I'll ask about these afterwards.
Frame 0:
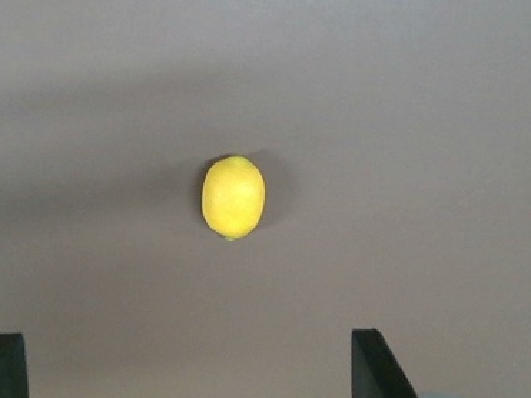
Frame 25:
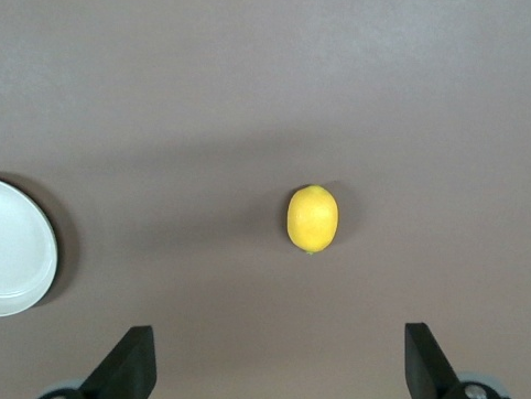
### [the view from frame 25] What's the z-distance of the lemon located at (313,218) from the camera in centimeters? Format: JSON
{"value_cm": 51.2}

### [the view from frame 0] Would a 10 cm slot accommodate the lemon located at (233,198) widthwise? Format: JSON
{"value": true}

